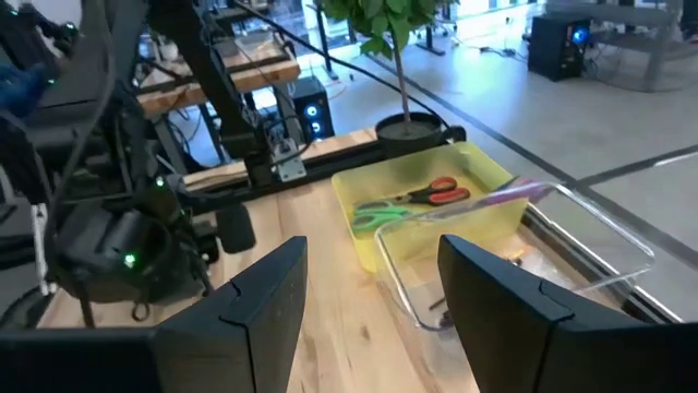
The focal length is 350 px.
The surface at (672,23) lies at roughly 2.52 meters from the camera.
The real-world distance between the surface at (368,185) and the surface at (480,69) is approximately 3.69 meters.
Measured from the camera, the surface at (567,166) is 2.11 meters away.
The 3D distance between the surface at (672,23) and the surface at (666,268) comes to 2.14 meters.
